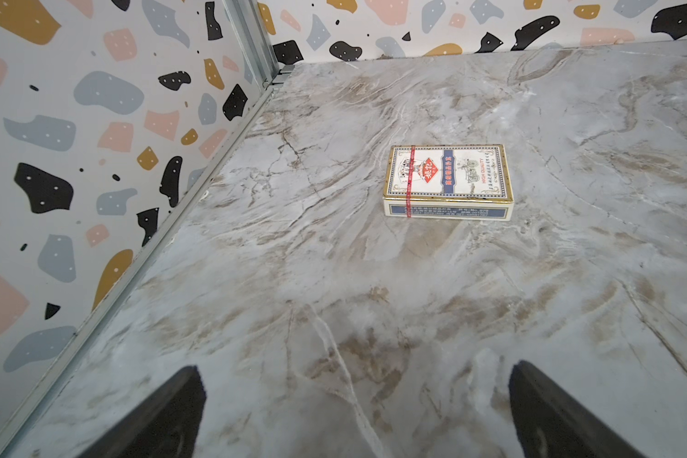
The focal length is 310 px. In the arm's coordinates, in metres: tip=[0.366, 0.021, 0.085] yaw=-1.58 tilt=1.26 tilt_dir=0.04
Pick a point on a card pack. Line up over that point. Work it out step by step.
Card pack: pixel (447, 178)
Spot straight below the gripper: (381, 435)
Offset right in the picture: about 0.059 m
Offset up in the picture: about 0.140 m
Picture right, in the arm's axes = (cos(yaw), sin(yaw)) = (cos(-1.58), sin(-1.58)) = (-0.009, -1.000)
Picture up, in the arm's axes = (-sin(yaw), cos(yaw)) = (1.000, -0.009)
Move = offset right * picture right + offset up * picture up = 0.059 * (-0.009, -1.000) + 0.140 * (1.000, -0.009) = (0.139, -0.060) m
New position = tip + move = (0.366, 0.021) + (0.139, -0.060) = (0.505, -0.039) m
Length of the move = sqrt(0.139^2 + (-0.060)^2) = 0.151 m
Lined up before the move (within 0.02 m)? 0.151 >= 0.02, so no
